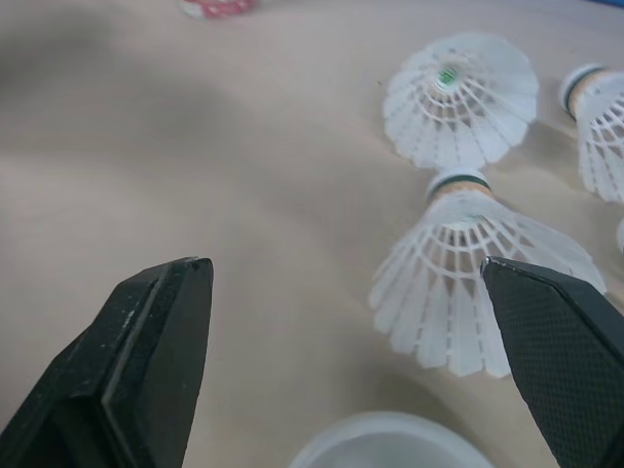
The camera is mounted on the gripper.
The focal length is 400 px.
Q1. At what distance from the camera does the spot at pixel column 470, row 73 appear in millimeters? Roughly is fine.
A1. ~212 millimetres

Q2. From the camera, how far is the spot at pixel column 616, row 189 in millimeters? Roughly is fine.
A2. ~181 millimetres

Q3. How far back from the lens is the spot at pixel column 438, row 368 in millimeters? Roughly is fine.
A3. ~133 millimetres

Q4. Is the spot at pixel column 389, row 304 nearer the camera than the spot at pixel column 436, row 183, or is it the reverse?
A4. The spot at pixel column 389, row 304

